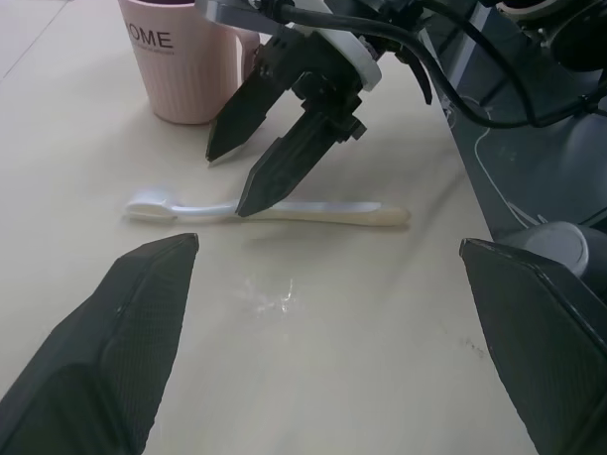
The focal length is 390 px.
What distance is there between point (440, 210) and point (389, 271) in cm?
6.7

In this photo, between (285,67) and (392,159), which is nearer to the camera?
(285,67)

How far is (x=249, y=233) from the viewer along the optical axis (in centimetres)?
25.4

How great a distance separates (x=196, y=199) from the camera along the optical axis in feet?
0.877

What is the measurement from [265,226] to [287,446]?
129 mm

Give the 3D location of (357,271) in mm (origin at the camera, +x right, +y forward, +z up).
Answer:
(33, 243, -27)

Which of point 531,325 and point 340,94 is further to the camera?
point 340,94

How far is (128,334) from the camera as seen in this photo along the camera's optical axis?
0.207 ft

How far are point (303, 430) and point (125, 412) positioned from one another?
5.63 inches

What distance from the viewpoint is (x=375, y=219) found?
0.856 ft

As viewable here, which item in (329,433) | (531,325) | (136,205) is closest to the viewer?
(531,325)

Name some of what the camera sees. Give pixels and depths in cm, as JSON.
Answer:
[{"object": "toothbrush", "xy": [304, 212], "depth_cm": 25.8}, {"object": "mug", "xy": [181, 68], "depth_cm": 26.5}]

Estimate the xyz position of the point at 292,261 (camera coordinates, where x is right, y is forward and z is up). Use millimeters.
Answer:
(-7, 245, -21)

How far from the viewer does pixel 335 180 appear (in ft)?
0.940

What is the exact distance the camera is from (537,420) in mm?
71

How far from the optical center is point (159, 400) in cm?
7.6

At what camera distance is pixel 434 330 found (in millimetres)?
222
